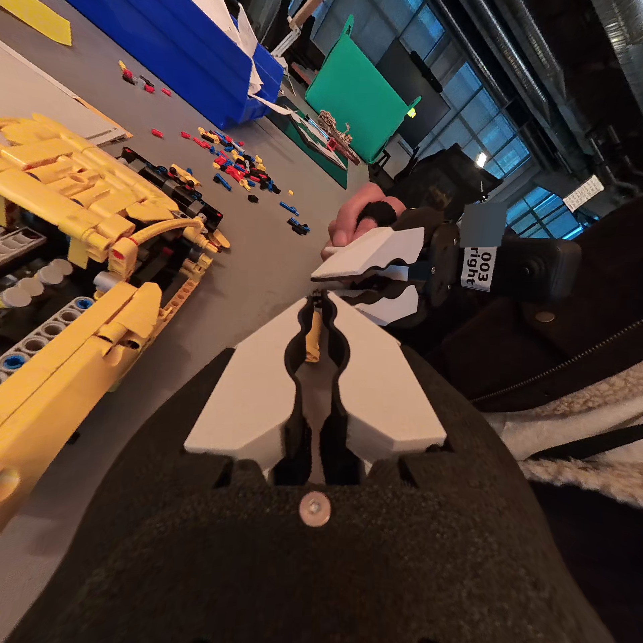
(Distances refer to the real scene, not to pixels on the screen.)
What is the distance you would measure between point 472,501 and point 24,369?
13.4cm

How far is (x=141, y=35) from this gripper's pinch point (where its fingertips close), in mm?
476

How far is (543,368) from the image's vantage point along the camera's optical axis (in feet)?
0.823

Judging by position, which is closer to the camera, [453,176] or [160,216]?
[160,216]

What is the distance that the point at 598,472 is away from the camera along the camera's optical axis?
0.188m

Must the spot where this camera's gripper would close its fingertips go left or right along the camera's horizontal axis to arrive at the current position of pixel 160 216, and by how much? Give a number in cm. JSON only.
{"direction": "left", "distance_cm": 8.4}

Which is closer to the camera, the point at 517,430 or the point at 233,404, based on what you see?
the point at 233,404

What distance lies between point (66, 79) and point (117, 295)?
29.5cm

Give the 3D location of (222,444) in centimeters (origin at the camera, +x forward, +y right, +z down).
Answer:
(6.4, -2.4, 2.9)

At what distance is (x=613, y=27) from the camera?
2436 mm

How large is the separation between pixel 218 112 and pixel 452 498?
20.48 inches

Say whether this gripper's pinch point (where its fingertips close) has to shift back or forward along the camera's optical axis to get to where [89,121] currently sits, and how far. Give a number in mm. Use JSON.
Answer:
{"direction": "forward", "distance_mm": 89}

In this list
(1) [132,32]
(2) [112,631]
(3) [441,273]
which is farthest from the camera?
(1) [132,32]

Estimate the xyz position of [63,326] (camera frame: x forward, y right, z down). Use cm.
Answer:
(10.5, -10.1, 0.2)

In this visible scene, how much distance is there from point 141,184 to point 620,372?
0.361 meters

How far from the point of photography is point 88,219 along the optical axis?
0.112m

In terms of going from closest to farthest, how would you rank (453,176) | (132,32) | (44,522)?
(44,522), (132,32), (453,176)

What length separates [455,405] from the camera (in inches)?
2.94

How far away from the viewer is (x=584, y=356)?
0.228 meters

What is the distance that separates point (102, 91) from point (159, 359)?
0.316 m

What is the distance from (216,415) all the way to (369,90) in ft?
4.729

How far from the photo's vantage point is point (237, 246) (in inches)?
10.93

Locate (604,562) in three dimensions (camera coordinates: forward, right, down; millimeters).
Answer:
(163, 171, 145)

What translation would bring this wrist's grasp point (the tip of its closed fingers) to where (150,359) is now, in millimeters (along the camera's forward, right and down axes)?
(9, -102, 37)

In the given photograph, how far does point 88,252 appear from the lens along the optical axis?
116mm

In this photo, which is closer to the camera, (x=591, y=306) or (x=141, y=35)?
(x=591, y=306)

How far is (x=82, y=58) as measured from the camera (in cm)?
29.2
